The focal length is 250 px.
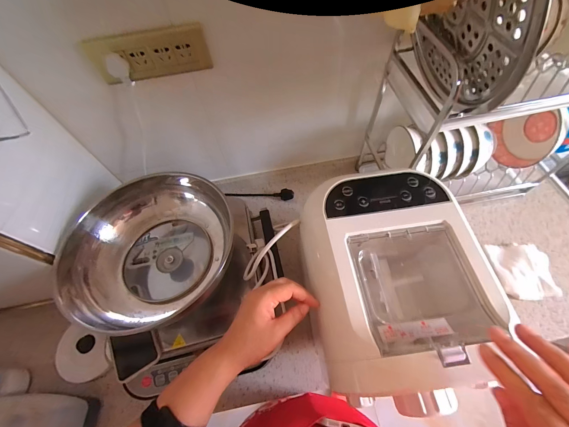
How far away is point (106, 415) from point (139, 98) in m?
0.606

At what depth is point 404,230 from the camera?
360 millimetres

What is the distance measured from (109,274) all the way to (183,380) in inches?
11.07

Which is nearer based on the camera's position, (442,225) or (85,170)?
(442,225)

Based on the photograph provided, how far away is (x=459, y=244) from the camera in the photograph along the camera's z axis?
342mm

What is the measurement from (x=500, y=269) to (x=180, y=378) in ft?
2.221

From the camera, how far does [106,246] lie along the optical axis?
480 mm

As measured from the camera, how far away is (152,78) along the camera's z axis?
1.436 feet

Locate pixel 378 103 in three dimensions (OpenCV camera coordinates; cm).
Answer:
(21.0, -24.6, 56.3)

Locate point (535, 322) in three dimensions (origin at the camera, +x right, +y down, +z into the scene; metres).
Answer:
(0.539, 0.234, 0.541)

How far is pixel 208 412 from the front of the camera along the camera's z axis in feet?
0.926

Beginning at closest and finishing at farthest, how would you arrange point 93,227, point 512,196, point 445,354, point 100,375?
1. point 445,354
2. point 93,227
3. point 100,375
4. point 512,196

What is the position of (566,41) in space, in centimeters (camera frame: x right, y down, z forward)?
(43.5, -26.5, 38.8)

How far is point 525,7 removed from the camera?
22.3 centimetres

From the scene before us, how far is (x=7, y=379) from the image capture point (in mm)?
471

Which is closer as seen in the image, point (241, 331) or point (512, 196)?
point (241, 331)

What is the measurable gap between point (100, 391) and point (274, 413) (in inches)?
14.22

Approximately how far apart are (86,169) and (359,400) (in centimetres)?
66.8

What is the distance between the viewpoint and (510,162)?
0.623 m

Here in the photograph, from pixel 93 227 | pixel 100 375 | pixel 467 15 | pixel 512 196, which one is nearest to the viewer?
pixel 467 15

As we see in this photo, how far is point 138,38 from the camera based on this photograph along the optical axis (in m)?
0.385

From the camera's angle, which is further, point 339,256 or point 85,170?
point 85,170

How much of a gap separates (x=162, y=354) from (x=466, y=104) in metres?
0.634
